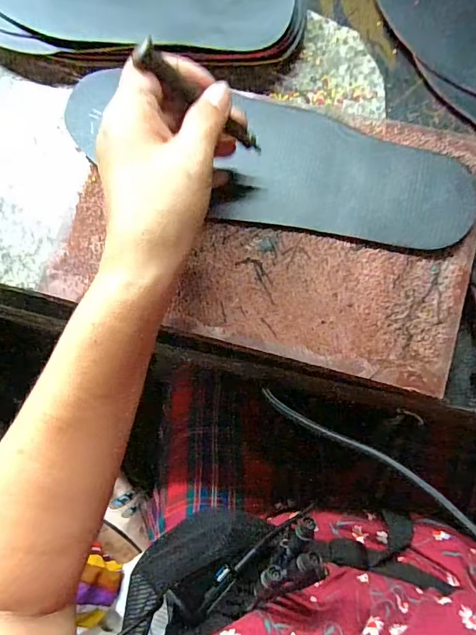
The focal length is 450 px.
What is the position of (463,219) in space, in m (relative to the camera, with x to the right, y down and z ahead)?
(0.146, -0.060, 0.307)

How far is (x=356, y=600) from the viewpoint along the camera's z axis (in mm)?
289

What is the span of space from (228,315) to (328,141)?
140 millimetres

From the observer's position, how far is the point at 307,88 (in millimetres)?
371

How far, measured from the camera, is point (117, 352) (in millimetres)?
243

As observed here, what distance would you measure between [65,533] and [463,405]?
0.277 m

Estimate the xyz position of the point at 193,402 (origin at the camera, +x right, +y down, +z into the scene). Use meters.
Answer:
(-0.056, 0.110, 0.548)

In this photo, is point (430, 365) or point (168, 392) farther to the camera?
point (168, 392)

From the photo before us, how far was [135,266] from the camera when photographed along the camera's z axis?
23.1 centimetres

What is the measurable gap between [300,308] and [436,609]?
207mm

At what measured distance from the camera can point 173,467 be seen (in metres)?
0.499

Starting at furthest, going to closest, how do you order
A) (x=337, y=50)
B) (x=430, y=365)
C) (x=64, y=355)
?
(x=337, y=50)
(x=430, y=365)
(x=64, y=355)

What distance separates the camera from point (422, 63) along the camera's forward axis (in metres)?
0.392

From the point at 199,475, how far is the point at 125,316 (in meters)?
0.302

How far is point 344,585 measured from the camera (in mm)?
304

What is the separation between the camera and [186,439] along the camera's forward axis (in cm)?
51.3

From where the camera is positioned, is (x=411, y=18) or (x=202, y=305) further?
(x=411, y=18)

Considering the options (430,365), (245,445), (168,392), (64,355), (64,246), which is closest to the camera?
(64,355)

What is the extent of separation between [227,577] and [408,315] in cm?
25.2

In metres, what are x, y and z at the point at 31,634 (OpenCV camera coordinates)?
(-0.110, 0.169, 0.215)

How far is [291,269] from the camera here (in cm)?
31.0

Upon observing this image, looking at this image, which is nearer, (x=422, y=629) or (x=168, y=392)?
(x=422, y=629)

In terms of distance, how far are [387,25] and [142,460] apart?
49.7cm
